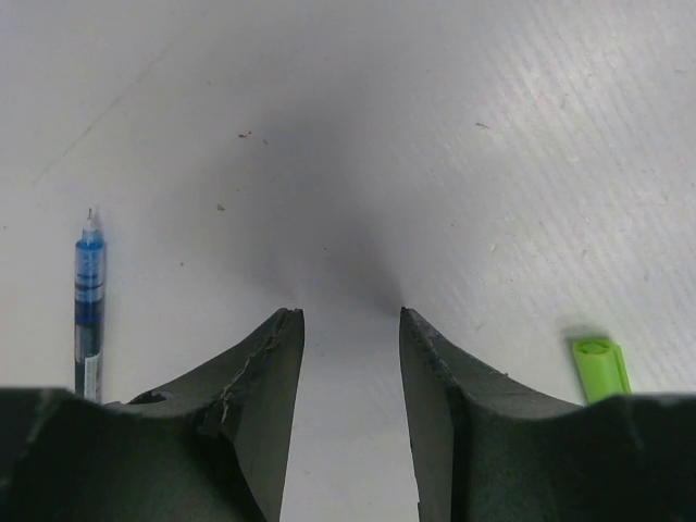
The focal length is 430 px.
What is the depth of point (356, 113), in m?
0.131
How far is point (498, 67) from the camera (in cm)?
11.9
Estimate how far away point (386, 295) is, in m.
0.152
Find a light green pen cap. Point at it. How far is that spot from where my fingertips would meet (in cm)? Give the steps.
Where the fingertips would meet: at (348, 317), depth: about 14.9 cm
Light green pen cap: at (600, 364), depth: about 13.7 cm
Ahead = object depth - fingertip depth = 13.7 - 14.9 = -1.2 cm
Right of the fingertips: about 8.2 cm
Down from the fingertips: about 1.4 cm
Distance = sqrt(ahead^2 + right^2 + down^2) = sqrt((-1.2)^2 + 8.2^2 + 1.4^2) = 8.4 cm
